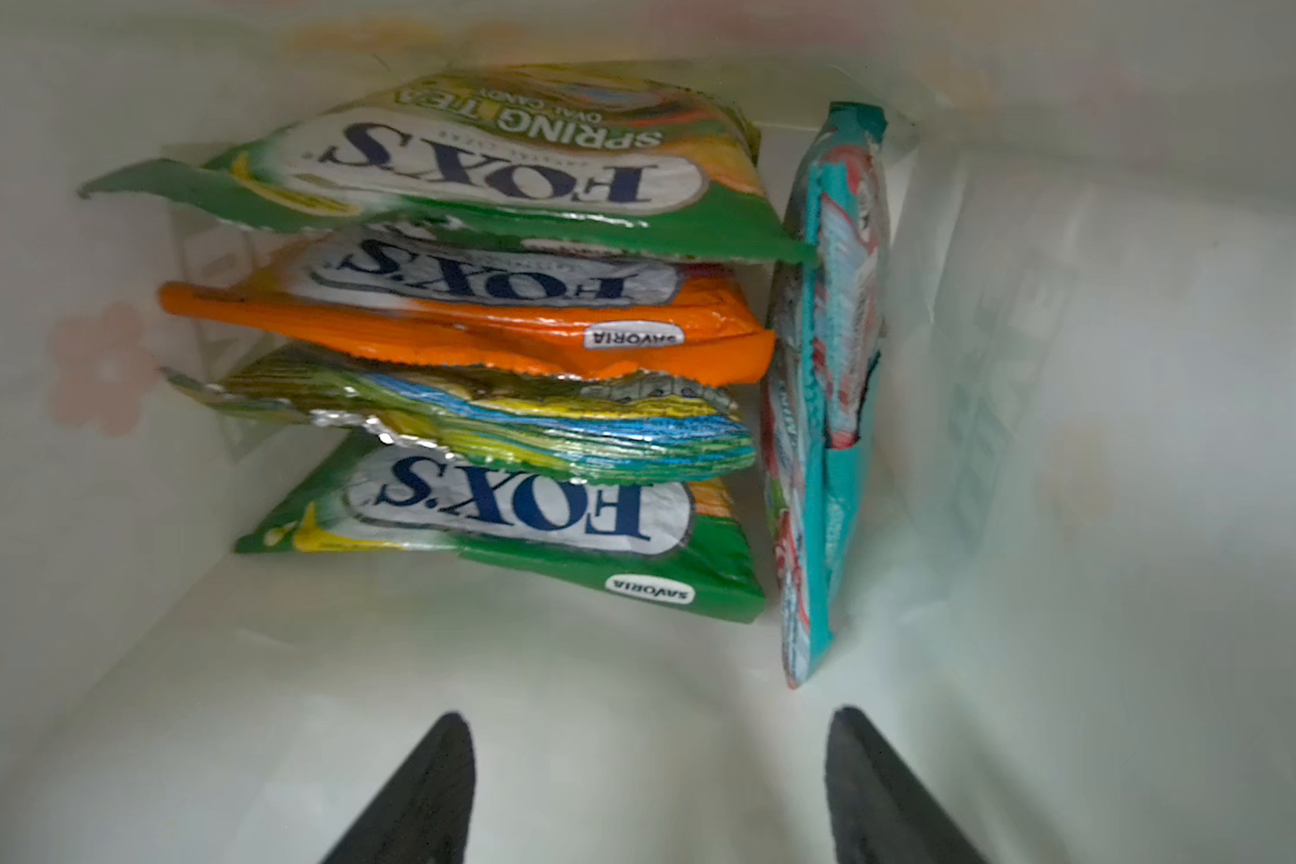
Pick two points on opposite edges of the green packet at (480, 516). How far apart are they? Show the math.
True size ≈ 13.1 cm
Endpoints: (292, 490), (750, 554)
Size in pixels = sqrt((750 - 292)^2 + (554 - 490)^2) = 462 px
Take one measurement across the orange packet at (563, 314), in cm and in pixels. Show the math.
True size ≈ 12.9 cm
Endpoints: (248, 279), (773, 338)
Size in pixels = sqrt((773 - 248)^2 + (338 - 279)^2) = 528 px
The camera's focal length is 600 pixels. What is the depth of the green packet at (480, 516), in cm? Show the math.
Depth = focal length * true size / size in pixels = 600 * 13.1 / 462 = 17.0 cm
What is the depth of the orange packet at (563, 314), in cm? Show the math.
Depth = focal length * true size / size in pixels = 600 * 12.9 / 528 = 14.7 cm
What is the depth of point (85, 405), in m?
0.119
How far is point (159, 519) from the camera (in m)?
0.140
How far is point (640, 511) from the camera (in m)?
0.169
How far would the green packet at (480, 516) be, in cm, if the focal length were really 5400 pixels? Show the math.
Depth = focal length * true size / size in pixels = 5400 * 13.1 / 462 = 153.1 cm
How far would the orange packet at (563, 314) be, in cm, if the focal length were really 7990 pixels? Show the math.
Depth = focal length * true size / size in pixels = 7990 * 12.9 / 528 = 195.2 cm
